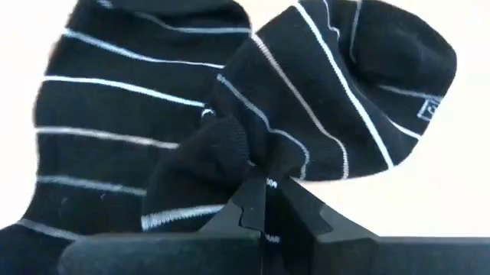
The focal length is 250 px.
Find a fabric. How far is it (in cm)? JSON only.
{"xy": [186, 100], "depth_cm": 11.8}
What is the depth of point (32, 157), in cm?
10.9
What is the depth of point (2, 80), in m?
0.11
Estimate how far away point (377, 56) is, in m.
0.12
